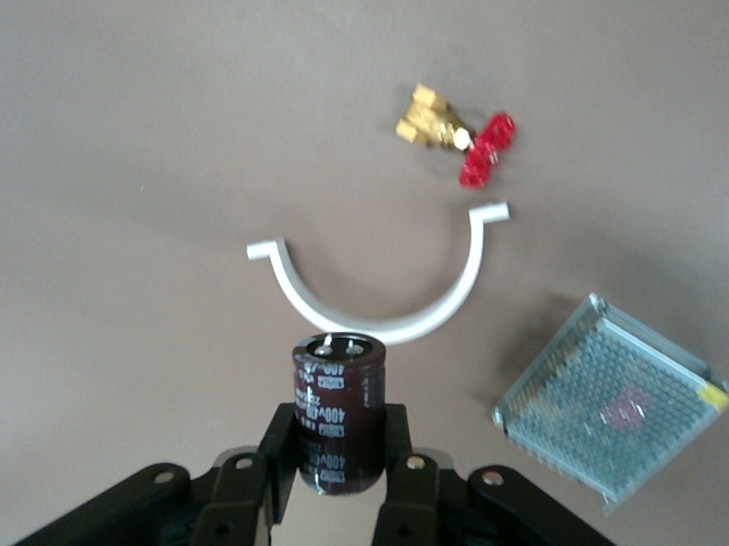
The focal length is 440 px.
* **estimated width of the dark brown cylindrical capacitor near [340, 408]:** 2.9cm
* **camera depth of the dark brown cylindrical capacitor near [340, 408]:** 13.4cm
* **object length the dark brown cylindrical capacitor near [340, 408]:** 5.2cm
